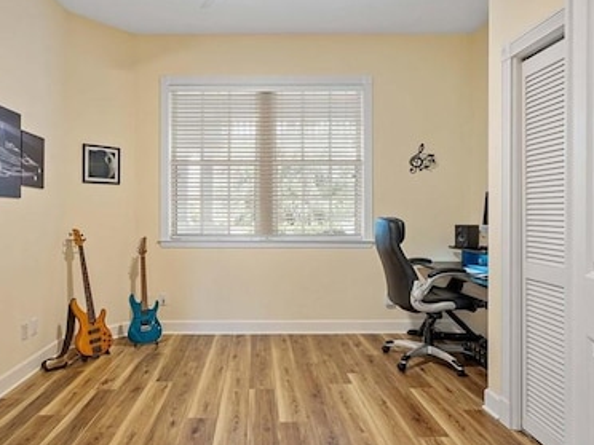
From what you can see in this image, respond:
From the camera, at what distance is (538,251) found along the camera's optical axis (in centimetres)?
224

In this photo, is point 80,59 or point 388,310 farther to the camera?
point 388,310

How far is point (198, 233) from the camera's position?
401 cm

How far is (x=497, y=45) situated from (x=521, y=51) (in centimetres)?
25

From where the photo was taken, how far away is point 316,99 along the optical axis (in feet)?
13.3

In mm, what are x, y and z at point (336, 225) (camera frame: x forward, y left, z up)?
(4110, -343, -28)

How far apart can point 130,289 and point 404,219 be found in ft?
8.52

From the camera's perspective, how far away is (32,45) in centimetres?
285

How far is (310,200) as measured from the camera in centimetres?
408

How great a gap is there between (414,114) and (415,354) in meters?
2.13

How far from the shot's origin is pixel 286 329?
4.03m

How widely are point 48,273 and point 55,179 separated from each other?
727mm

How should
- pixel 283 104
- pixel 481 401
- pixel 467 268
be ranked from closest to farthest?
pixel 481 401
pixel 467 268
pixel 283 104

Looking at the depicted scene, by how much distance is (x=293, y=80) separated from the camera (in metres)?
4.00

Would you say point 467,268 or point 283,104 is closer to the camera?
point 467,268

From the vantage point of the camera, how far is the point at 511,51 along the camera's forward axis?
233 cm

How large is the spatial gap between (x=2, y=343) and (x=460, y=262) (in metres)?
3.47

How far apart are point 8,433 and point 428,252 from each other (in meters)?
3.45

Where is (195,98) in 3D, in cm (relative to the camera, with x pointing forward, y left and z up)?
(397, 96, 116)

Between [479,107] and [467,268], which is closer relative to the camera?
[467,268]

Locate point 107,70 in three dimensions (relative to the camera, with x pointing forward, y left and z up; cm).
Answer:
(365, 166, 133)

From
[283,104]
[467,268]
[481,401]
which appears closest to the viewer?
[481,401]

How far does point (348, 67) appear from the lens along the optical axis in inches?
160
